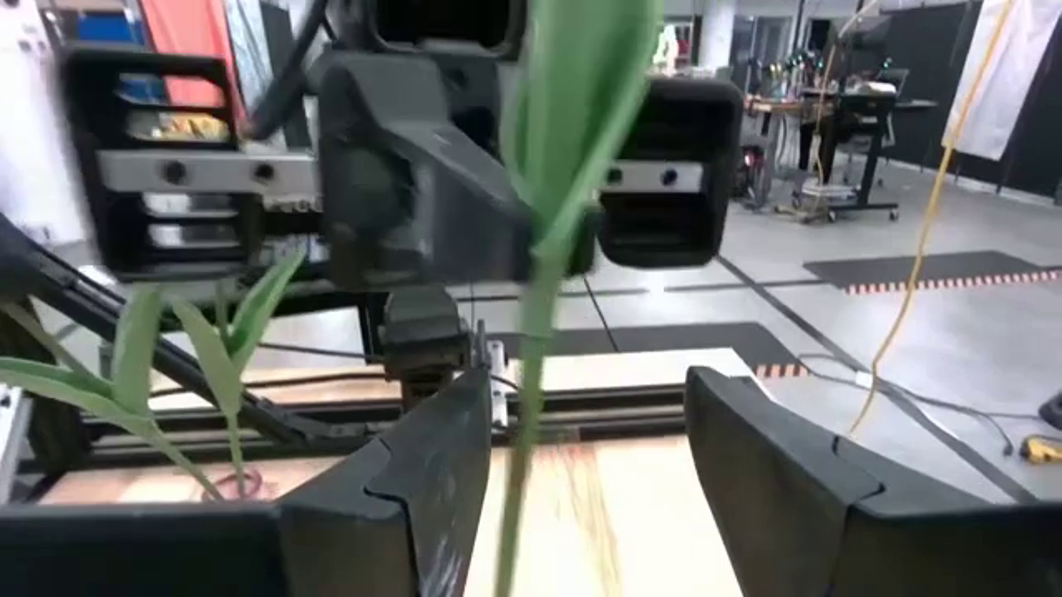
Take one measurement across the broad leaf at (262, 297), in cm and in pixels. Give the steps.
Real size ~ 6.1 cm
Opposite edges: (231, 357), (283, 259)
Apparent size = sqrt((283 - 231)**2 + (357 - 259)**2) = 111 px
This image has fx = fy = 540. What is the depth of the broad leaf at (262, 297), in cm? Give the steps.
Depth = focal length * real size / apparent size = 540 * 6.1 / 111 = 29.7 cm
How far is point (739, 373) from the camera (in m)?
0.694
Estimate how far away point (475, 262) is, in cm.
10.3
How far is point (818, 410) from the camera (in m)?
2.065
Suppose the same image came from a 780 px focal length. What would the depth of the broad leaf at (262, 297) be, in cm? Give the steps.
Depth = focal length * real size / apparent size = 780 * 6.1 / 111 = 42.9 cm
